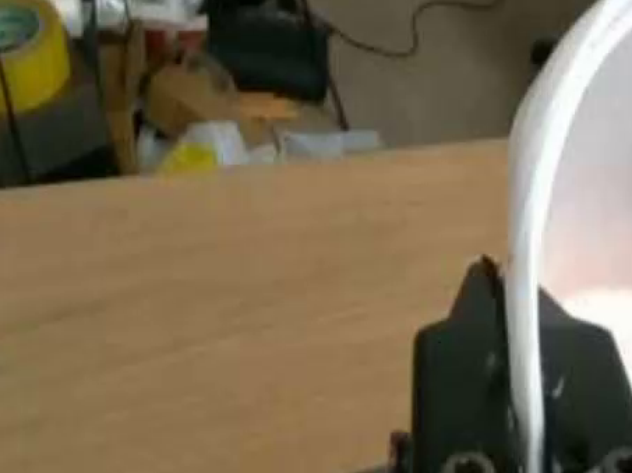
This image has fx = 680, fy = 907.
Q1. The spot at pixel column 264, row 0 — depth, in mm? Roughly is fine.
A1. 2136mm

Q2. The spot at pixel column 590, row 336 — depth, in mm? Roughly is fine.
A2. 119mm

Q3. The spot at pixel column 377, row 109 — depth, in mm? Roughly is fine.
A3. 2121mm

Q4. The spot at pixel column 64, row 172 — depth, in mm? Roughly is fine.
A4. 887mm

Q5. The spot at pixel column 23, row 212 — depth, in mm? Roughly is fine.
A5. 596mm

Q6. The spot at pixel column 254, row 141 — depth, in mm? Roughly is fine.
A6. 1760mm

